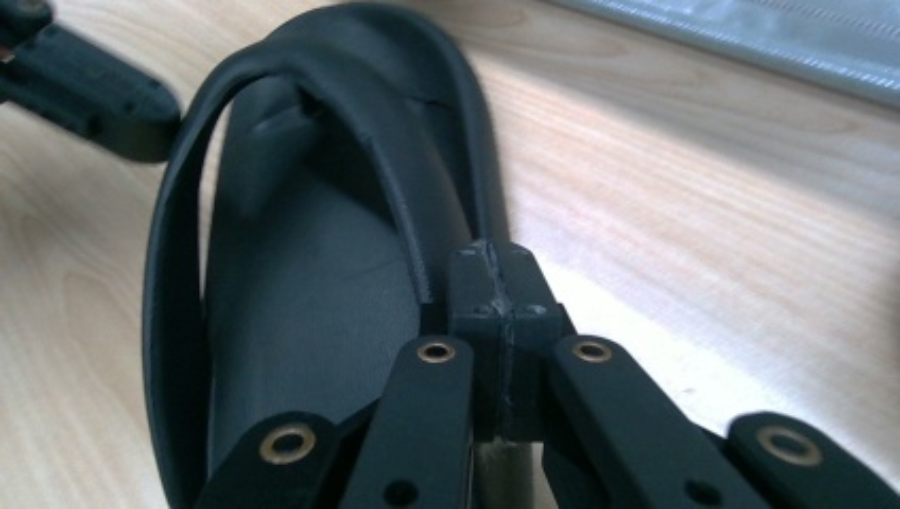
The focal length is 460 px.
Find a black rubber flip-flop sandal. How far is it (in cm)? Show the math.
Pixel: (357, 189)
Opposite edges: (144, 316), (489, 125)
Span in the image = √((489 − 144)² + (316 − 125)²) = 394 px
Real span ≈ 14.0 cm
Depth = focal length × real span ÷ span in the image = 460 × 14.0 ÷ 394 = 16.3 cm
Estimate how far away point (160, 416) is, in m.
0.150
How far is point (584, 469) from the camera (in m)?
0.064
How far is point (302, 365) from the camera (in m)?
0.164
